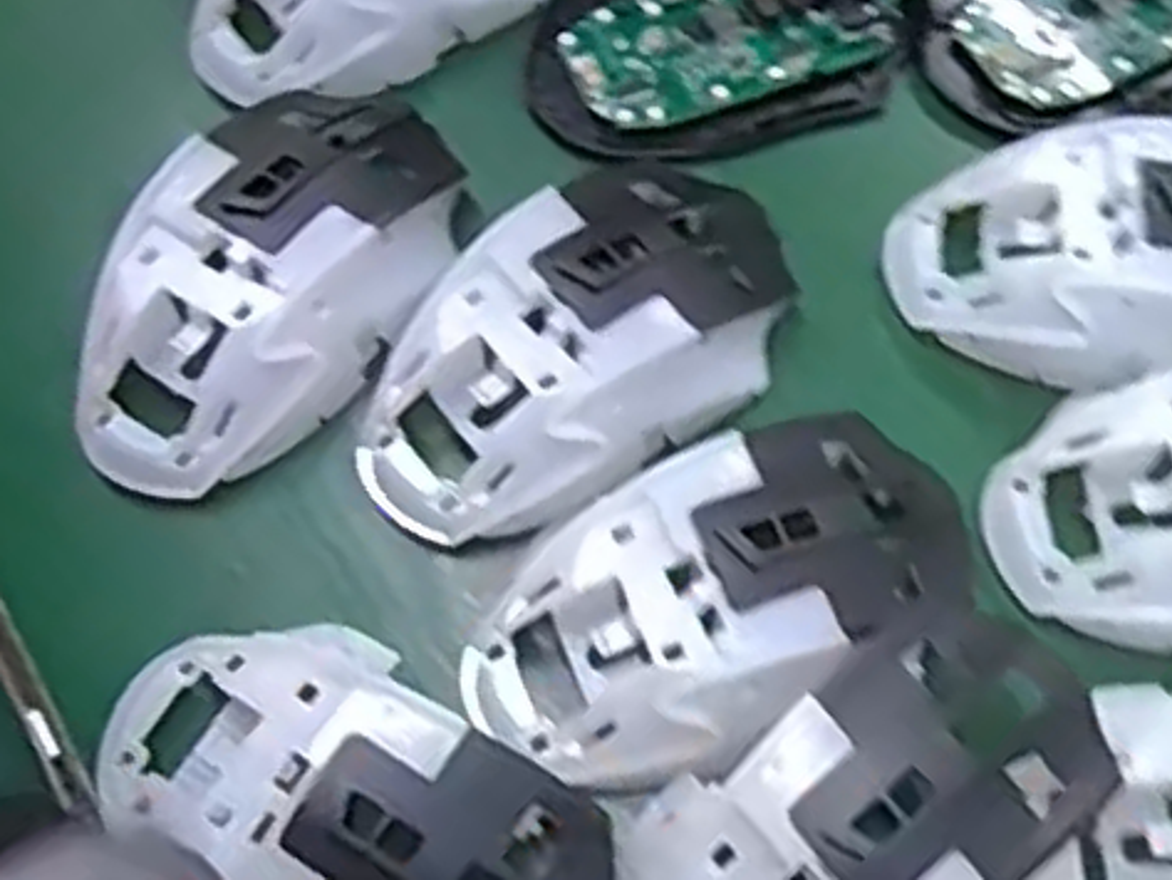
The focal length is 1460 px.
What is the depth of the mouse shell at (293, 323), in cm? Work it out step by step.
Opposite edges: (395, 96), (127, 492)
Physical span ≈ 11.6 cm
Span in pixels = √((395 - 127)² + (492 - 96)²) = 478 px
Depth = focal length · physical span / span in pixels = 1460 · 11.6 / 478 = 35.4 cm
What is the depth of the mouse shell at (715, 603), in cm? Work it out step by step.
Opposite edges: (508, 745), (911, 454)
Physical span ≈ 10.7 cm
Span in pixels = √((911 - 508)² + (745 - 454)²) = 497 px
Depth = focal length · physical span / span in pixels = 1460 · 10.7 / 497 = 31.4 cm
